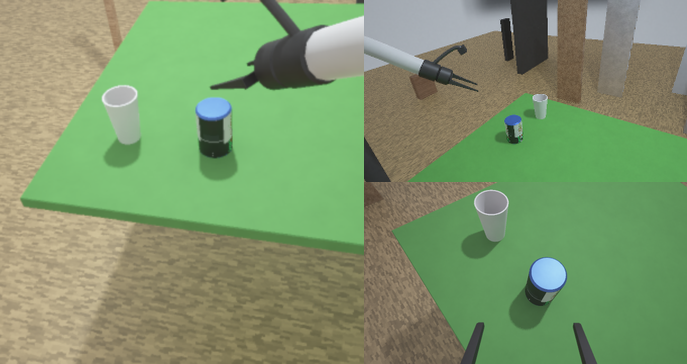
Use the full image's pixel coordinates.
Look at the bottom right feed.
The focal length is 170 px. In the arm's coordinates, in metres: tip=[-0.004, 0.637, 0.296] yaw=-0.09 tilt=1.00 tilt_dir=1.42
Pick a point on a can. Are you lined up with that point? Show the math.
Can: pixel (544, 281)
Where the gripper would land if it went straight down: (517, 342)
Offset right in the picture ≈ 0.045 m
Offset up in the picture ≈ 0.101 m
Picture right, in the arm's axes = (cos(yaw), sin(yaw)) = (cos(-0.09), sin(-0.09)) = (0.996, -0.090)
Picture up, in the arm's axes = (-sin(yaw), cos(yaw)) = (0.090, 0.996)
Move = offset right × picture right + offset up × picture up = 0.045 × (0.996, -0.090) + 0.101 × (0.090, 0.996) = (0.054, 0.097) m
Target = tip + move = (-0.004, 0.637) + (0.054, 0.097) = (0.050, 0.734) m
Distance to move = √(0.054² + 0.097²) = 0.111 m
Lined up (within 0.02 m)? 0.111 ≥ 0.02, so no
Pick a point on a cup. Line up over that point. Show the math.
Cup: pixel (491, 206)
Where the gripper would land if it went straight down: (517, 342)
Offset right in the picture ≈ -0.074 m
Offset up in the picture ≈ 0.314 m
Picture right, in the arm's axes = (cos(yaw), sin(yaw)) = (cos(-0.09), sin(-0.09)) = (0.996, -0.090)
Picture up, in the arm's axes = (-sin(yaw), cos(yaw)) = (0.090, 0.996)
Move = offset right × picture right + offset up × picture up = -0.074 × (0.996, -0.090) + 0.314 × (0.090, 0.996) = (-0.045, 0.319) m
Target = tip + move = (-0.004, 0.637) + (-0.045, 0.319) = (-0.049, 0.956) m
Distance to move = √((-0.045)² + 0.319²) = 0.322 m
Lined up before moving (within 0.02 m)? 0.322 ≥ 0.02, so no
